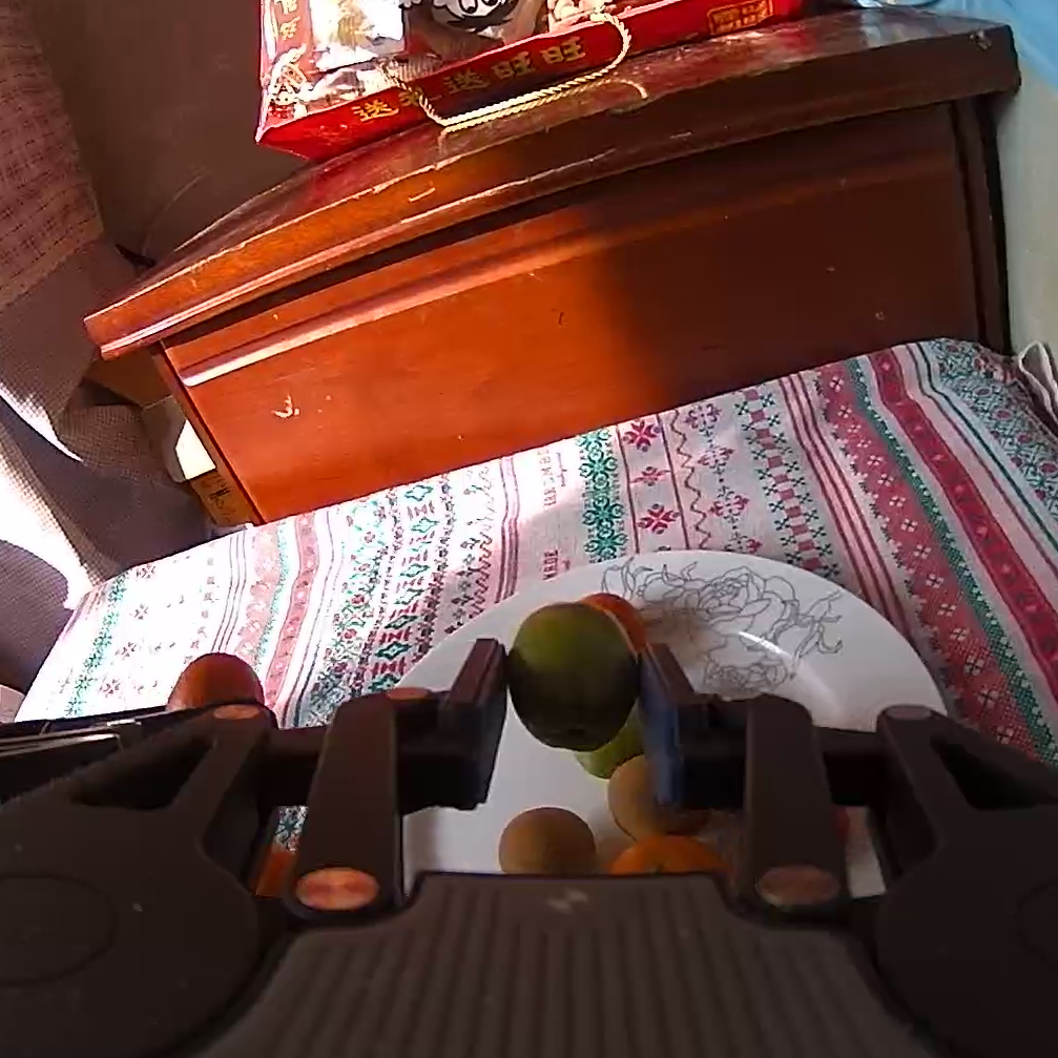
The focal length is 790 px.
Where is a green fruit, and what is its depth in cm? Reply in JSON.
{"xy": [574, 677], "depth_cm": 13.5}
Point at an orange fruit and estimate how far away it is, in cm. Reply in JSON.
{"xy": [661, 852], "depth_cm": 19.0}
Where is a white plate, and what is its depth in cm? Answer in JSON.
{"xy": [748, 624], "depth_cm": 27.2}
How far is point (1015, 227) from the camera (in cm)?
32.6
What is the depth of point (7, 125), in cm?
51.0
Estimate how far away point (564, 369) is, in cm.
39.2
